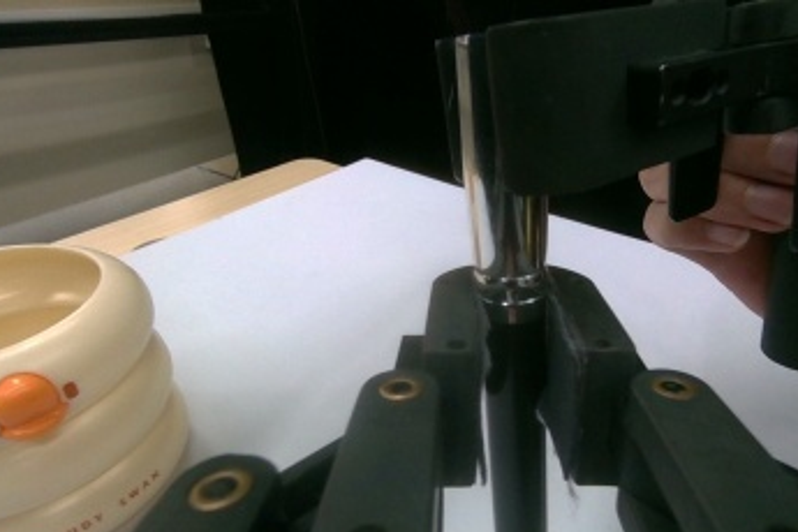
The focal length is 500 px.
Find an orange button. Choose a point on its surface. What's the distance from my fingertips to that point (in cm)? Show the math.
Where the fingertips would meet: pixel (503, 311), depth ≈ 11.4 cm
Orange button: pixel (26, 405), depth ≈ 15.6 cm
Forward = object depth - fingertip depth = 15.6 - 11.4 = 4.2 cm
Right of the fingertips ≈ -14.5 cm
Down from the fingertips ≈ 3.2 cm
Distance = sqrt(forward^2 + right^2 + down^2) = sqrt(4.2^2 + (-14.5)^2 + 3.2^2) = 15.4 cm
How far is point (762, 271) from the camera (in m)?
0.16
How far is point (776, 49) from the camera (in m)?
0.07
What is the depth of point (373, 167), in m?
0.58
